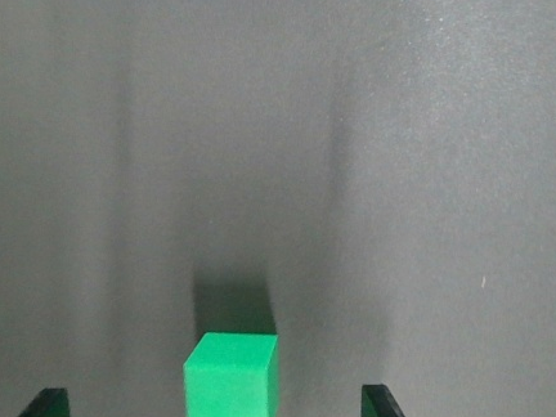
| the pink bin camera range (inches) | No pink bin in view. |
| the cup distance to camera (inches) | Not found. |
